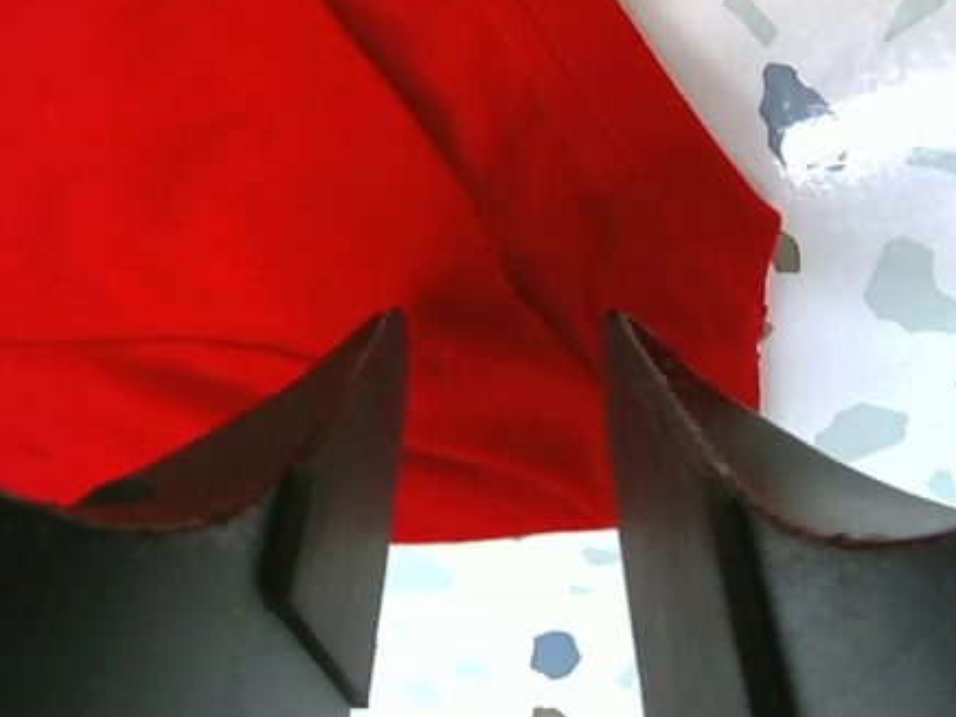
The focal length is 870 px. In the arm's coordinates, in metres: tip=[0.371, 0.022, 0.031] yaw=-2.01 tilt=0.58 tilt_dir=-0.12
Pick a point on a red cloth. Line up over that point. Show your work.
Red cloth: at (207, 40)
Spot straight below the gripper: (519, 296)
Gap right in the image ~ -0.057 m
Gap up in the image ~ 0.047 m
Image right, in the arm's axes = (cos(yaw), sin(yaw)) = (cos(-2.01), sin(-2.01)) = (-0.425, -0.905)
Image up, in the arm's axes = (-sin(yaw), cos(yaw)) = (0.905, -0.425)
Move = gap right * image right + gap up * image up = -0.057 * (-0.425, -0.905) + 0.047 * (0.905, -0.425) = (0.067, 0.032) m
Goal = tip + move = (0.371, 0.022) + (0.067, 0.032) = (0.438, 0.054) m
Length of the move = sqrt(0.067**2 + 0.032**2) = 0.074 m
Lined up to begin with (within 0.02 m)? 0.074 >= 0.02, so no
